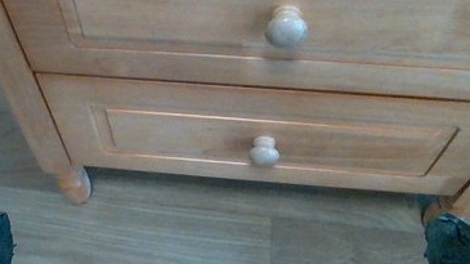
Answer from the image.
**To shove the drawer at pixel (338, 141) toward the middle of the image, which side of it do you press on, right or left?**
right

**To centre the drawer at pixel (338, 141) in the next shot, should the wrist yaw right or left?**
right

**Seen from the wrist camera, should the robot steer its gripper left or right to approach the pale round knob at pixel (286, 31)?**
right

